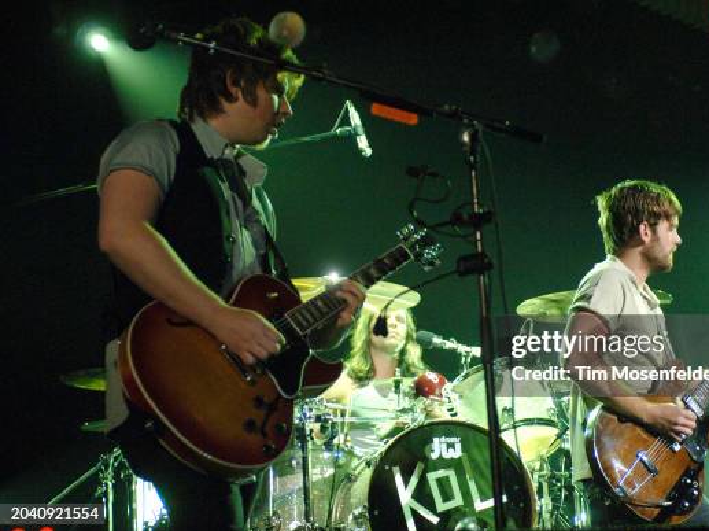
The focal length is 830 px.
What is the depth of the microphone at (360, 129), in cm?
571.1
